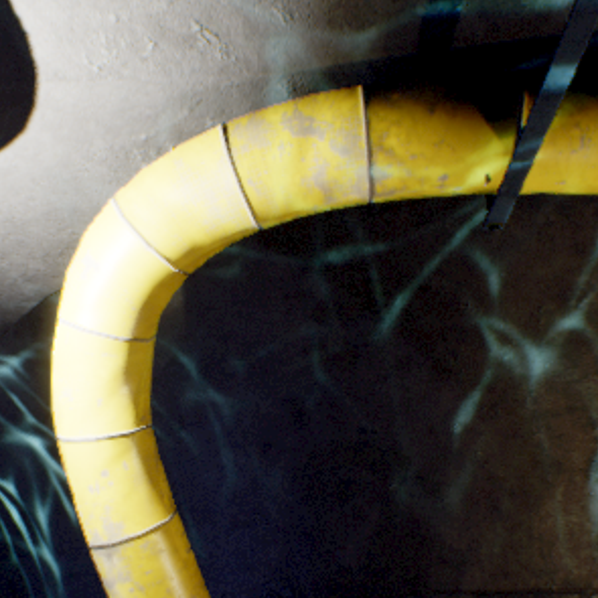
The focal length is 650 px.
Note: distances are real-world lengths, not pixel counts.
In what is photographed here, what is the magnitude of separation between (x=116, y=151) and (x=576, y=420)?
2.78m

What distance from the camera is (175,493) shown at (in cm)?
427

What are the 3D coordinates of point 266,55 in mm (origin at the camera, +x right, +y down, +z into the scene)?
(-126, -822, 2527)

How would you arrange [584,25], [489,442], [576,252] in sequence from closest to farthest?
[584,25] → [576,252] → [489,442]

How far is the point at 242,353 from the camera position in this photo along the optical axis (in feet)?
12.4

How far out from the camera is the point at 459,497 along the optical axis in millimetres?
3646

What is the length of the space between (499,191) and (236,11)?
112 cm

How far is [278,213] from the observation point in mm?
2643

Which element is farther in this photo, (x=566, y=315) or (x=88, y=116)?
(x=566, y=315)

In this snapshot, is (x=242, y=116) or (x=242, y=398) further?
(x=242, y=398)

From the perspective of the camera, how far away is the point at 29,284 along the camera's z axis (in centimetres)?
356

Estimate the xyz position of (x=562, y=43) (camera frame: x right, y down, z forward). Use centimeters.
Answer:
(75, -70, 212)

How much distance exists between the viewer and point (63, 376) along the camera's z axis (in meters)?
2.67

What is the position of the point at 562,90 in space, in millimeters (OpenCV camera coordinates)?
(808, -610, 2245)

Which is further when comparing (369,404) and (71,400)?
(369,404)

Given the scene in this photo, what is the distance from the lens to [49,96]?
262cm

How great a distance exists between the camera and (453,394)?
3.63m

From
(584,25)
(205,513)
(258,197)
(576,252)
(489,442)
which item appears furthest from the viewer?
(205,513)

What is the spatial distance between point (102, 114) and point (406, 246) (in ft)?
5.03

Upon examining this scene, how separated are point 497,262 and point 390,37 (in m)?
1.34

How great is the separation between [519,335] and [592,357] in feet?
1.41

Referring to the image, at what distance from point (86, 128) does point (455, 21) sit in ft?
4.66

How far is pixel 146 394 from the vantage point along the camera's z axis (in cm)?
282
